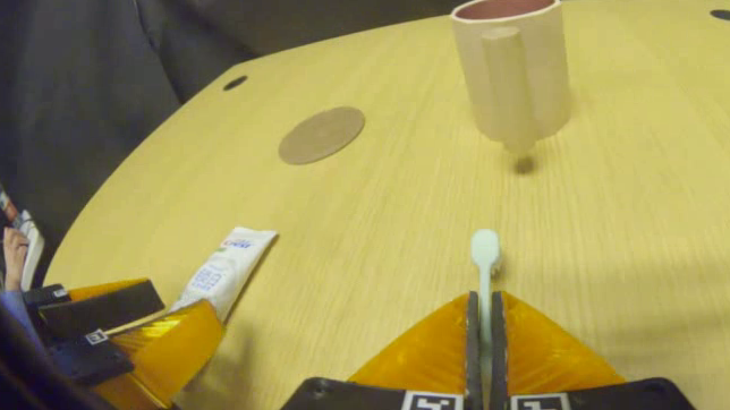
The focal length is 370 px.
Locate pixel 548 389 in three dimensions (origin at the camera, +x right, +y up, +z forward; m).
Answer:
(0.043, -0.061, 0.080)

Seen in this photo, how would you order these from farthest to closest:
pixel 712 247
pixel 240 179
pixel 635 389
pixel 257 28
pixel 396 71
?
pixel 257 28, pixel 396 71, pixel 240 179, pixel 712 247, pixel 635 389

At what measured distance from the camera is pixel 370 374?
0.329 ft

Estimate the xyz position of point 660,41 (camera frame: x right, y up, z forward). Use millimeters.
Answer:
(312, 198, 258)

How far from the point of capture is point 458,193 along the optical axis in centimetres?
23.3

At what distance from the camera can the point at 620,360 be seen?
118mm

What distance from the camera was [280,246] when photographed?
0.266 meters

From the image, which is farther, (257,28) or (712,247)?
(257,28)

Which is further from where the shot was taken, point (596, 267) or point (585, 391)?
point (596, 267)

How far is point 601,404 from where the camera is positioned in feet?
0.200

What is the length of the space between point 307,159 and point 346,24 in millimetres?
420

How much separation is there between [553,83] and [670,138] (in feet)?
0.321

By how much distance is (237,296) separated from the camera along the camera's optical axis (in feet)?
0.799

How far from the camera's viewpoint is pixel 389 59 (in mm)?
453

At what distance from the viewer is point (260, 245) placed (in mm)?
265

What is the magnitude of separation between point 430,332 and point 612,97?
25.8cm

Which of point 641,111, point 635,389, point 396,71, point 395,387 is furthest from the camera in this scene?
point 396,71

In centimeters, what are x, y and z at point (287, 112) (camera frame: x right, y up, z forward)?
(-10.3, 12.4, 44.1)

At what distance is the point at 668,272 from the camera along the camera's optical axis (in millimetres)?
131

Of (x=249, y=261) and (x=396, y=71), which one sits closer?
(x=249, y=261)

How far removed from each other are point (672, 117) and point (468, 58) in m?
0.167

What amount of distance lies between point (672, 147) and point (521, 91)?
0.400 feet

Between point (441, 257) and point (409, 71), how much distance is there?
0.940 feet
